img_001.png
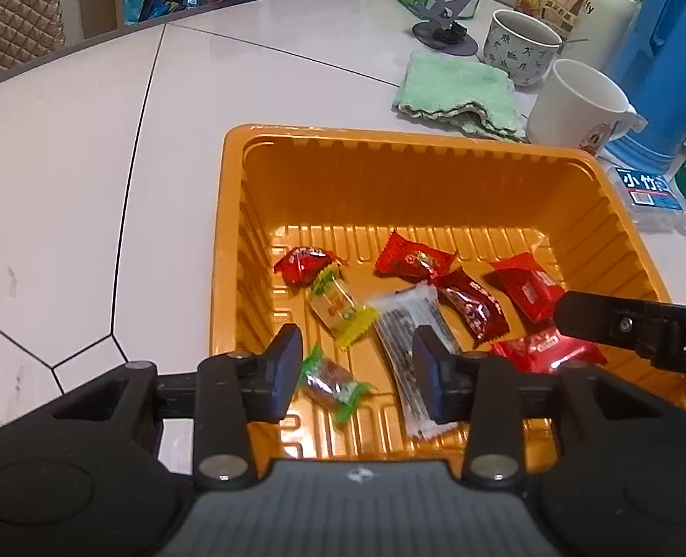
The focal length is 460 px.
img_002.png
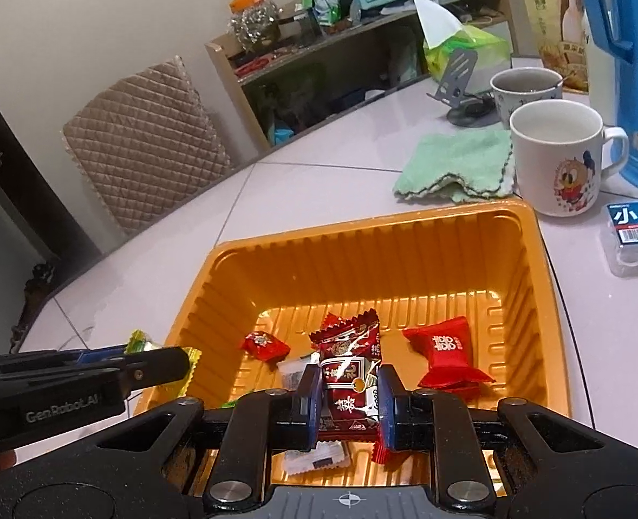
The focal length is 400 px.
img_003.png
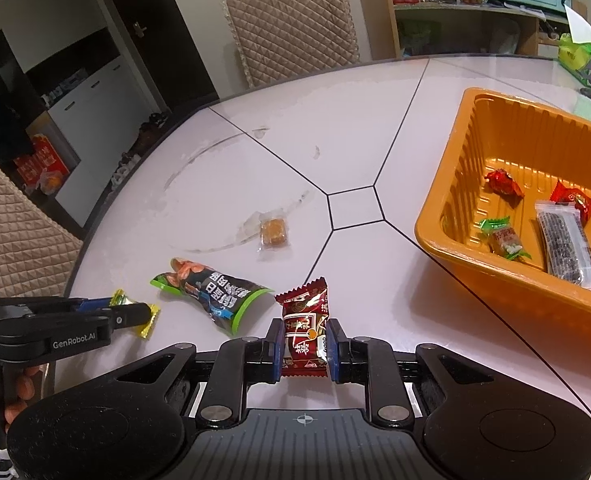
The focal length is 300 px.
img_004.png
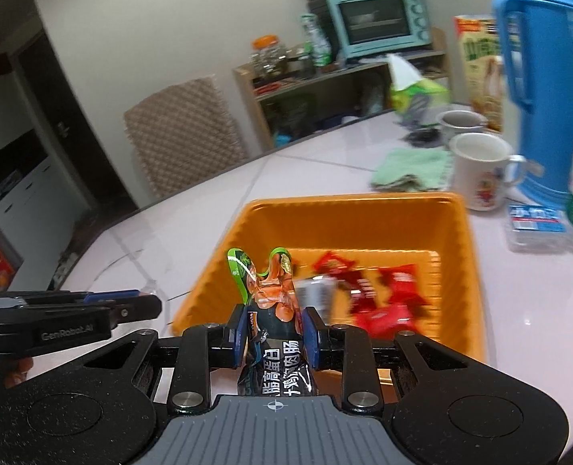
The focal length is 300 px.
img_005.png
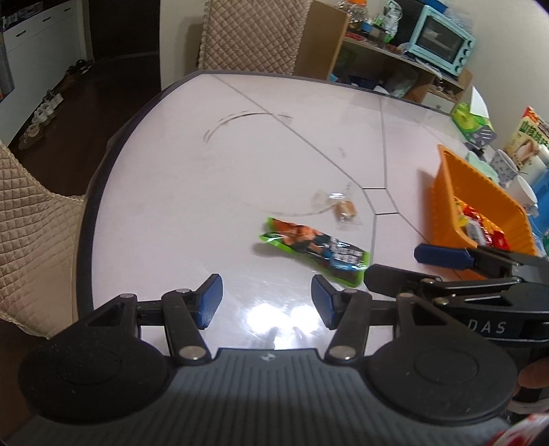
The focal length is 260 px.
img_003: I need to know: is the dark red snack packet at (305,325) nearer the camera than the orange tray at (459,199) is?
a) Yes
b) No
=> a) Yes
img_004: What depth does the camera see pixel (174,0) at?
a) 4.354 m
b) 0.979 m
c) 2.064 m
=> b) 0.979 m
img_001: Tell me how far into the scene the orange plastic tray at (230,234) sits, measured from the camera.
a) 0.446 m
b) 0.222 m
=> b) 0.222 m
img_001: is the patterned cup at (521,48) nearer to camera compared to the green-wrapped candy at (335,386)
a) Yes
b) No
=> b) No
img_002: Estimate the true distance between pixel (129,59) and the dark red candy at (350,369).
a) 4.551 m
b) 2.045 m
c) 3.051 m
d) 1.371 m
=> d) 1.371 m
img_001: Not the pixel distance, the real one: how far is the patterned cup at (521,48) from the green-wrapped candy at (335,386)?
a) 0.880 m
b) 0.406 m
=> b) 0.406 m
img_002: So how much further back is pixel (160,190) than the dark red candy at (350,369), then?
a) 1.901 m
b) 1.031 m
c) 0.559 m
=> b) 1.031 m
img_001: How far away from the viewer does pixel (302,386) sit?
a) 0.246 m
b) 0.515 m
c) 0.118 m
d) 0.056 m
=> a) 0.246 m
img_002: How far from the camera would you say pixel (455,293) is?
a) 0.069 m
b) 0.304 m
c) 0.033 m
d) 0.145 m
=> b) 0.304 m
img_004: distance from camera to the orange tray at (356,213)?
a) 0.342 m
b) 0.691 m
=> a) 0.342 m
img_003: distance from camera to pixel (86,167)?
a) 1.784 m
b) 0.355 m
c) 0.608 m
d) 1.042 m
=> a) 1.784 m
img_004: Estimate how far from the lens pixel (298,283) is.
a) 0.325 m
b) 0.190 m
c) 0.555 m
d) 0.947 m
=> a) 0.325 m
